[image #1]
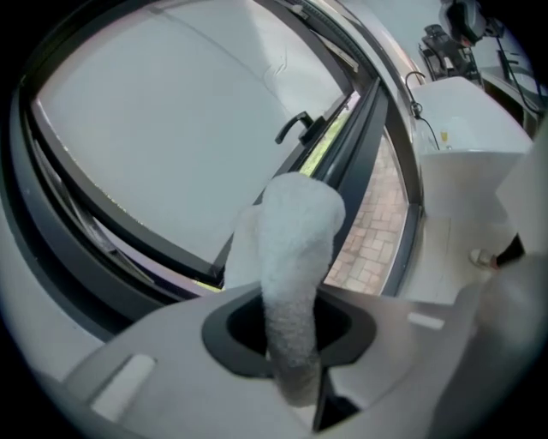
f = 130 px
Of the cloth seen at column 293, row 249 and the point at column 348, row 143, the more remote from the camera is the point at column 348, row 143.
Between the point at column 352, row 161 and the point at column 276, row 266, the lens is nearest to the point at column 276, row 266.
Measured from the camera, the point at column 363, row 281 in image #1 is 768 mm away.
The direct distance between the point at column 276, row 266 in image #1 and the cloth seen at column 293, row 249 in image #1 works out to 16 mm.
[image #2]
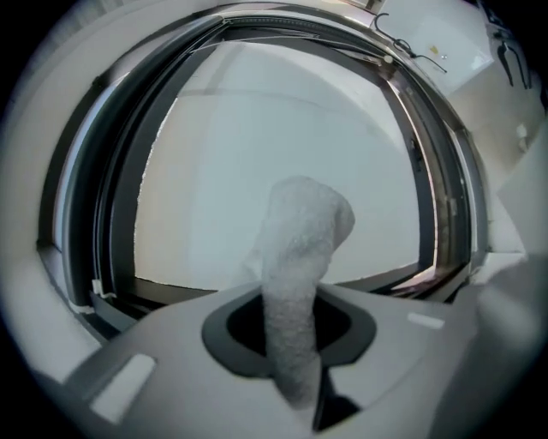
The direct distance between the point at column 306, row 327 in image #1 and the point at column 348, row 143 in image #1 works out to 223 mm.
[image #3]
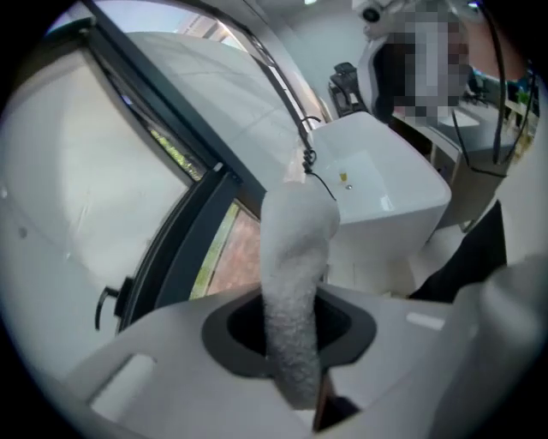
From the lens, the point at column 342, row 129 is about 1095 mm away.
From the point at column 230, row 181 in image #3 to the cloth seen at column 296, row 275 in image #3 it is 383 mm.
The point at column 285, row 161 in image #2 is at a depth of 217 mm.
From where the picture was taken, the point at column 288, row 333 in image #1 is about 75 mm away.
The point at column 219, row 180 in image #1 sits 197 mm from the camera.
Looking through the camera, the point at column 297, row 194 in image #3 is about 102 mm away.
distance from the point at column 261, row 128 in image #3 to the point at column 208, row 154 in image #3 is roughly 607 mm
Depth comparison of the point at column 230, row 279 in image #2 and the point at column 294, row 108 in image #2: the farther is the point at column 294, row 108 in image #2.
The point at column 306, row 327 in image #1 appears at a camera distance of 76 mm.
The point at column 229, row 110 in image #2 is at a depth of 214 mm.
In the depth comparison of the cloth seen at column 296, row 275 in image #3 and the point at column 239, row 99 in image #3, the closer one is the cloth seen at column 296, row 275 in image #3.
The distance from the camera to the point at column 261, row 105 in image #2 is 225 mm.
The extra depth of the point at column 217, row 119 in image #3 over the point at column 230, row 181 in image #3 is 71 mm.
